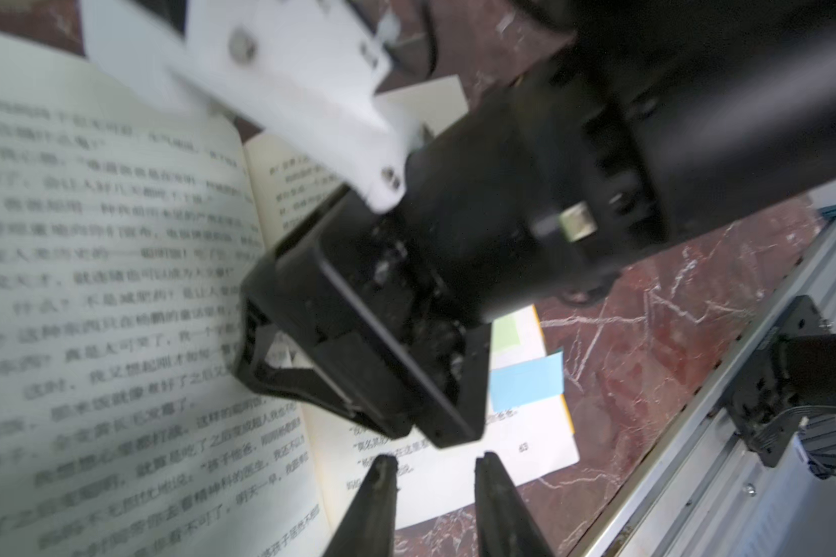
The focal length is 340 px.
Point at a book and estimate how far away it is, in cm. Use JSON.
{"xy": [128, 468], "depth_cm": 10.7}
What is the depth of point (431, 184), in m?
0.088
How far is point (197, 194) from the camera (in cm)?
14.7
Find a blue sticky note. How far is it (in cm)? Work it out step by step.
Pixel: (521, 384)
Endpoints: (522, 363), (533, 401)
Size in the image = sqrt((533 - 522)^2 + (401 - 363)^2) = 40 px
Physical size: about 2.0 cm
Distance = focal length * physical size / size in the image = 340 * 2.0 / 40 = 17.0 cm
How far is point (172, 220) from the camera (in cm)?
13.6
